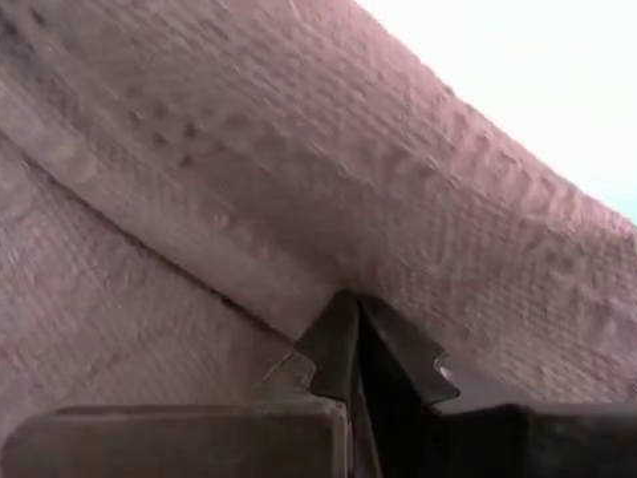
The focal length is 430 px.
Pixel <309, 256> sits 0.113 metres from the camera.
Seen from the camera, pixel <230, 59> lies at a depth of 0.099 metres.
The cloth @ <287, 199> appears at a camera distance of 0.106 metres.
